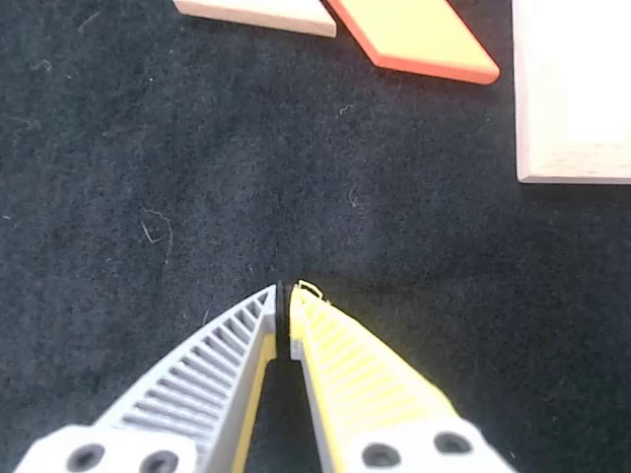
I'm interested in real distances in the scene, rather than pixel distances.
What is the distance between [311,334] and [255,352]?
0.015m

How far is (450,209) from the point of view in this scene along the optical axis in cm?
12.8

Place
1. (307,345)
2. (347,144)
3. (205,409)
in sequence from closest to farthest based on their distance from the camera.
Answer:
(205,409)
(307,345)
(347,144)

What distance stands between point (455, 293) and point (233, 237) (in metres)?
0.066

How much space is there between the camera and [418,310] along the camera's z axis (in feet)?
0.414

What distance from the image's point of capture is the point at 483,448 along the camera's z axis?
0.073 meters

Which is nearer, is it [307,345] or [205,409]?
[205,409]

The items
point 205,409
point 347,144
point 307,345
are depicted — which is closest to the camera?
point 205,409

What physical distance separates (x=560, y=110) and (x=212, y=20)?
4.19 inches

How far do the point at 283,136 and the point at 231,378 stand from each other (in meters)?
0.073

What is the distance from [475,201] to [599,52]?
0.188 ft

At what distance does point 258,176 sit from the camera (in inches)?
5.21

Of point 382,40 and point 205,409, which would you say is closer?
point 205,409

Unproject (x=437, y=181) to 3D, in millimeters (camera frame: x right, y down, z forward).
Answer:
(36, -16, 130)

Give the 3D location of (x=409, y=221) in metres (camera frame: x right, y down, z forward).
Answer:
(0.027, -0.004, 0.128)

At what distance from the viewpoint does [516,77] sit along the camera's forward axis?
133 millimetres

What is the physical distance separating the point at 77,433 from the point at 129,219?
70mm

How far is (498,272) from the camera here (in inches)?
4.97

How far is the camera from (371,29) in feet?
0.426

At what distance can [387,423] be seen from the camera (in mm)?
83

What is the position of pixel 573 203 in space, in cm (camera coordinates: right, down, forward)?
(7.4, -0.9, 12.8)

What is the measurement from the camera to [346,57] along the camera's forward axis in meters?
0.137
